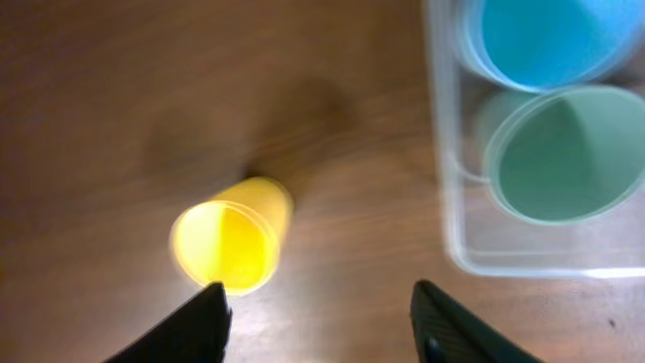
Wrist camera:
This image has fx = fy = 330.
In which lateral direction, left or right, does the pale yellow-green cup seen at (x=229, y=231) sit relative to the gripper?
Left, judging by the image.

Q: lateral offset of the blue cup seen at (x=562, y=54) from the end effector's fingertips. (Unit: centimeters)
It's 13.7 cm to the right.

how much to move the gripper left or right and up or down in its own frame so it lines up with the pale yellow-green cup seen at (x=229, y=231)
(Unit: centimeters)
Go 8.5 cm to the left and 9.6 cm down.

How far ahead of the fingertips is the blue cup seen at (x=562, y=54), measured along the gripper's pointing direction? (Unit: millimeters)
128 mm in the pointing direction.

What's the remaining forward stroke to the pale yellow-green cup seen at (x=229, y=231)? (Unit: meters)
0.172 m from the fingertips.

